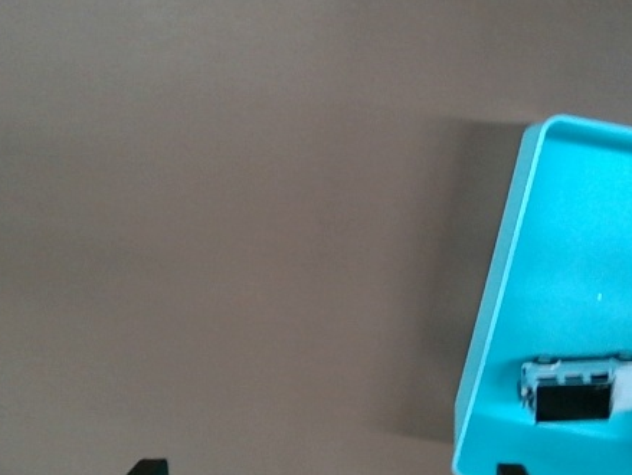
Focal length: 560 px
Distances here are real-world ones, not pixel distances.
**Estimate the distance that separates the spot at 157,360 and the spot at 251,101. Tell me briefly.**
The distance is about 0.289 m.

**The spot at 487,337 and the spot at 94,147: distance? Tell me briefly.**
It comes to 0.405 m.

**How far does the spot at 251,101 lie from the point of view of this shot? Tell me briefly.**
It's about 0.526 m away.

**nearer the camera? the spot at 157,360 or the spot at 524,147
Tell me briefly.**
The closer one is the spot at 524,147.

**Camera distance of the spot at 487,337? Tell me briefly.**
Roughly 0.443 m from the viewpoint.

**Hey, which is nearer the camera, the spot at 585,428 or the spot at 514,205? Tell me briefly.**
Going with the spot at 514,205.

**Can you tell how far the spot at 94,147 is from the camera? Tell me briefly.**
Roughly 0.559 m.

